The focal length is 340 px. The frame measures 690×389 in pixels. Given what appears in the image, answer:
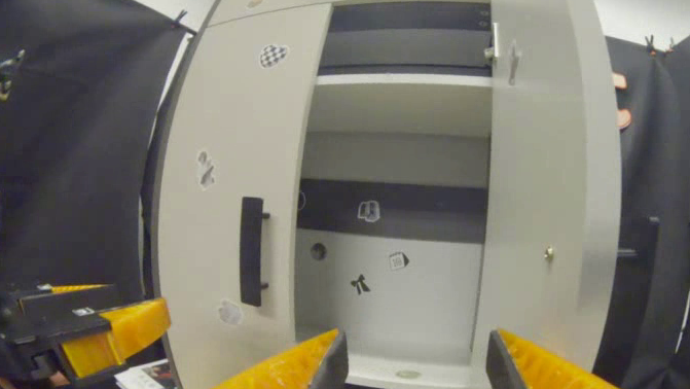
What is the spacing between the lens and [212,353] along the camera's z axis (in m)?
0.443

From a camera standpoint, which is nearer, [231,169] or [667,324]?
[231,169]

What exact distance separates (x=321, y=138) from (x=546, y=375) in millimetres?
712

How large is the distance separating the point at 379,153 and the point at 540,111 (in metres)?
0.539

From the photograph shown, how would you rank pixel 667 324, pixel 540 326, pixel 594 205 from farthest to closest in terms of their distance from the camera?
pixel 667 324, pixel 540 326, pixel 594 205

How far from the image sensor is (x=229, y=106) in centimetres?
46.5

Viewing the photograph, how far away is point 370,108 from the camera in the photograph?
1.688 feet

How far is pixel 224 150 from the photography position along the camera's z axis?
0.455 metres

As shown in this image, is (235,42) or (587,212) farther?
(235,42)

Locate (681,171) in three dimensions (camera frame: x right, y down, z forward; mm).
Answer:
(1019, -103, 616)

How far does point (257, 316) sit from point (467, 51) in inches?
23.87

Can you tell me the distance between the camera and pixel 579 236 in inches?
3.80

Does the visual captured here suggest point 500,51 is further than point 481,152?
No

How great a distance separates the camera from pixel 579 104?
0.101 metres

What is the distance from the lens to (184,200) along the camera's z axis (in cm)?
47.7

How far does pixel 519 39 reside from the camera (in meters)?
0.207

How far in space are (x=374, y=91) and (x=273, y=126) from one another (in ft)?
0.489

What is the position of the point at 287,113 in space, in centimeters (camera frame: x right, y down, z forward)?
(-8.0, -12.1, 42.7)

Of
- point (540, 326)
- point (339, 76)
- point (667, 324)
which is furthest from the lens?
point (667, 324)

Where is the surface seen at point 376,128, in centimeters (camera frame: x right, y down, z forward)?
(5.9, -14.8, 63.3)

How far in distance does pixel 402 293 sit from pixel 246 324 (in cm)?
36.6

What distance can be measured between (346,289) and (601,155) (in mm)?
684

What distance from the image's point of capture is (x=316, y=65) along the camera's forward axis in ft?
1.420
